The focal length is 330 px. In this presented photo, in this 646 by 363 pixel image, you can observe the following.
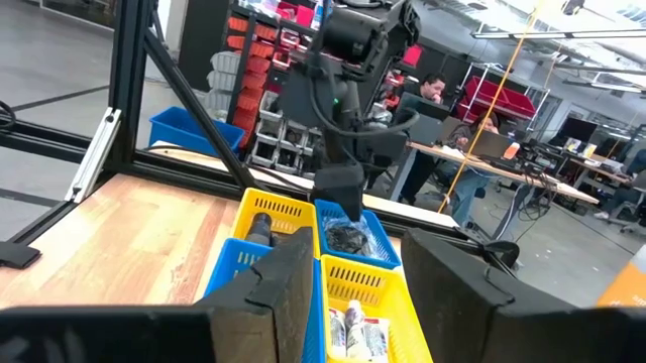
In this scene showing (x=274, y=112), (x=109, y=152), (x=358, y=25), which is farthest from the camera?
(x=274, y=112)

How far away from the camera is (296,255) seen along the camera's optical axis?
8.1cm

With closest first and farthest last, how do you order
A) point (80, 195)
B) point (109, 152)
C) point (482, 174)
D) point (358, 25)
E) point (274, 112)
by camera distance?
1. point (358, 25)
2. point (80, 195)
3. point (109, 152)
4. point (274, 112)
5. point (482, 174)

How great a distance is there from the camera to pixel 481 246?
0.688m

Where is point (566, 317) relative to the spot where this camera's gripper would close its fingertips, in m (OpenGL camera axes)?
(0.021, 0.001, 0.067)

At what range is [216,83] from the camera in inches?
91.44

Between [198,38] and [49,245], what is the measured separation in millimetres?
3342

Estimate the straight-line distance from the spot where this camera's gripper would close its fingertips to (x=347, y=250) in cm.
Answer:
35.6

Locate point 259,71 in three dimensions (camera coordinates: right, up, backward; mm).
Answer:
(-442, 773, -2249)

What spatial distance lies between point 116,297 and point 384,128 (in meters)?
0.346

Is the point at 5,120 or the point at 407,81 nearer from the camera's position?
the point at 5,120

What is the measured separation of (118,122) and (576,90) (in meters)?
5.387

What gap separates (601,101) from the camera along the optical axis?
13.890 ft

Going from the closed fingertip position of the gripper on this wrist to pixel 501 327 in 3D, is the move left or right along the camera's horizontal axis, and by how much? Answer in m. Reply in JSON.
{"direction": "right", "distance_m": 0.020}

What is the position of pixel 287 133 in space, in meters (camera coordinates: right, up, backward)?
(-0.233, 0.313, -2.064)

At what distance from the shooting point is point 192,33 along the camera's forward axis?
3.191 metres

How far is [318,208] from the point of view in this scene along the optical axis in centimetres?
55.3

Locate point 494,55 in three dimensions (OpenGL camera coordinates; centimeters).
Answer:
(226.5, 170.0, -433.4)

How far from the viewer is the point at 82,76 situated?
3.117m

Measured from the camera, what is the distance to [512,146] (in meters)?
2.474

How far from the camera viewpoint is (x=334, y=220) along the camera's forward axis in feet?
1.767

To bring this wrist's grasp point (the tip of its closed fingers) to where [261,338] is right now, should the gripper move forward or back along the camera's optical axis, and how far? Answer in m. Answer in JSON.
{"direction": "back", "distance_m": 0.058}

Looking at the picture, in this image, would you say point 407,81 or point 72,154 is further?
point 407,81

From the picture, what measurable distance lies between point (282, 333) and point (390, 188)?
8.249 feet

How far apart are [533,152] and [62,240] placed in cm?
317.0

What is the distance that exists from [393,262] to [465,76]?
4.483m

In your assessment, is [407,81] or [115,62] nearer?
[115,62]
